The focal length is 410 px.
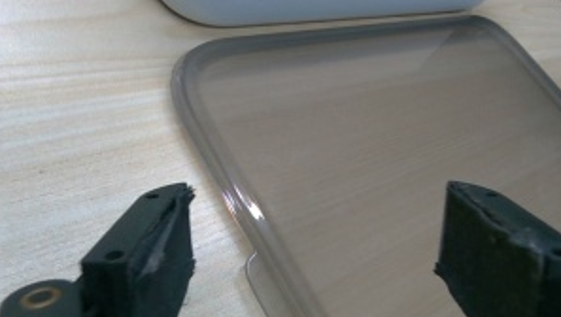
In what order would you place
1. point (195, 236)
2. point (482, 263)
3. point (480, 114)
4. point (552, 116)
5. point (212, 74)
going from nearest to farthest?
point (482, 263) < point (195, 236) < point (212, 74) < point (480, 114) < point (552, 116)

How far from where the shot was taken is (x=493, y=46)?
0.338m

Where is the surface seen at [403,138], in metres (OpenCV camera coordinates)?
(0.067, -0.011, 0.223)

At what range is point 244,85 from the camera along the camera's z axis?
196 millimetres

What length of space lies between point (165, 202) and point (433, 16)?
29.9 centimetres

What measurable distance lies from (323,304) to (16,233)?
0.343ft

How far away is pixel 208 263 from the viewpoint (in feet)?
0.463

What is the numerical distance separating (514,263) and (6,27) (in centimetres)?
18.7

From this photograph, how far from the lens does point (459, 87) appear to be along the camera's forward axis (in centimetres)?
27.8

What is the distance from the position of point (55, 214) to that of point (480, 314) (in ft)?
0.406

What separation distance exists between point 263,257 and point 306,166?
50mm

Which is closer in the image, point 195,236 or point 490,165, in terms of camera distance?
point 195,236

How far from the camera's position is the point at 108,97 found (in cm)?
16.2

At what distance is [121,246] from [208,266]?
0.075 meters

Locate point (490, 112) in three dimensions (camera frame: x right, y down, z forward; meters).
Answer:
(0.142, -0.031, 0.277)

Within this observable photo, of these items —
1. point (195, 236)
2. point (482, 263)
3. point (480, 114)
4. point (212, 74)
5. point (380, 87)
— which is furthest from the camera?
point (480, 114)

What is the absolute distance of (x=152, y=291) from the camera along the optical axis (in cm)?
7.2

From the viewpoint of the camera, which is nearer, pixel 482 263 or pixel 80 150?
pixel 482 263

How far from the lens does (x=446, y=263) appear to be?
0.308 feet

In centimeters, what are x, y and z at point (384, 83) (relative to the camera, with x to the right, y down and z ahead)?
(6.1, -4.4, 24.3)

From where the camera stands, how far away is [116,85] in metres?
0.167

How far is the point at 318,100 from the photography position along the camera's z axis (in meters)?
0.211

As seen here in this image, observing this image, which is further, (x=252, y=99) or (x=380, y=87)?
(x=380, y=87)
